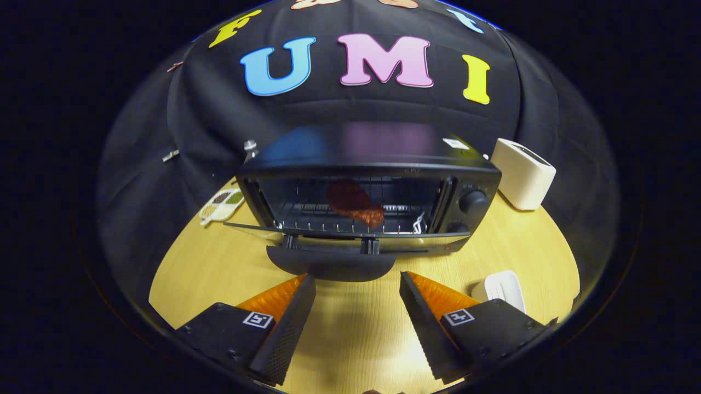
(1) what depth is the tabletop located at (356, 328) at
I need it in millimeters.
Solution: 180 mm
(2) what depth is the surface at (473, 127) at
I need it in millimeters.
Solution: 643 mm
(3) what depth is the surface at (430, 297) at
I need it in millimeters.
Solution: 96 mm
